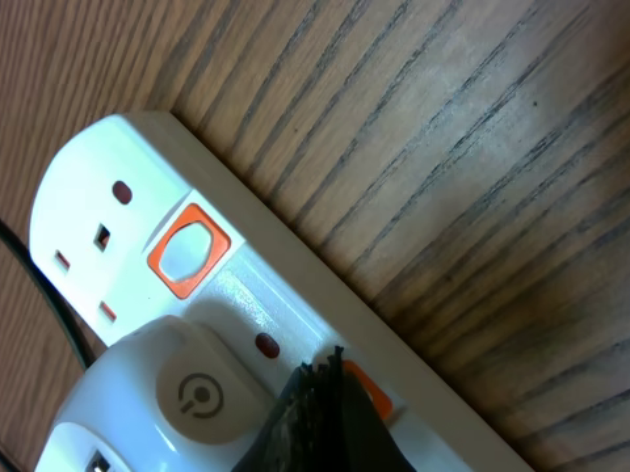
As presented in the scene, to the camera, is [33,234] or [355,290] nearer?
[355,290]

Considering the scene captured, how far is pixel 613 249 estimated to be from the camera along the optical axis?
0.083 m

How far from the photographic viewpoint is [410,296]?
107 mm

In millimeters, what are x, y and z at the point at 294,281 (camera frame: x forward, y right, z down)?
(104, -5, 11)

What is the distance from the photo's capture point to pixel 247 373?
102 mm

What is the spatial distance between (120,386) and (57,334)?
143 mm

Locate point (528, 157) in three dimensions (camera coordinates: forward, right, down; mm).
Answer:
(85, 44, -16)

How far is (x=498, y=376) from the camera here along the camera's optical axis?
0.336 feet

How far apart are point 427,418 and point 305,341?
0.033m

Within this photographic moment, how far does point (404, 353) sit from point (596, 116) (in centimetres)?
6.8

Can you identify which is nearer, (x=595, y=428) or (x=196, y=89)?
(x=595, y=428)

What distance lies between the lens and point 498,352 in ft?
0.330

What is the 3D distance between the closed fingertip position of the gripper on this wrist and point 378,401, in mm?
12

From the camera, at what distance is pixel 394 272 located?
108 millimetres

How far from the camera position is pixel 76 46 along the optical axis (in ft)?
0.454

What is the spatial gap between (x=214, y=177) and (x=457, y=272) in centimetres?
6.7

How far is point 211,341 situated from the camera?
0.330ft

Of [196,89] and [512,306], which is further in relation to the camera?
[196,89]

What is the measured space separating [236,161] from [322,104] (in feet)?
0.104

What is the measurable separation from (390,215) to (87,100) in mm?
109

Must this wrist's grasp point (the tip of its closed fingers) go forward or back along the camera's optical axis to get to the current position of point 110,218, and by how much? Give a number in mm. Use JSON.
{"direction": "forward", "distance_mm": 19}

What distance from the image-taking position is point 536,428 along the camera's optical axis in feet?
0.334

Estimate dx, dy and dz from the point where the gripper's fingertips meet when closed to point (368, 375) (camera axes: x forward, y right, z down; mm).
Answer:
(3, 8, -2)

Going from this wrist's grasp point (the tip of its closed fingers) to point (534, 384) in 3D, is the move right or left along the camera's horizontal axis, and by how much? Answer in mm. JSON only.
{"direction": "right", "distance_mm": 48}

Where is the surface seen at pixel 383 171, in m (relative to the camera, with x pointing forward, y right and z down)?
(0.101, 0.017, -0.015)
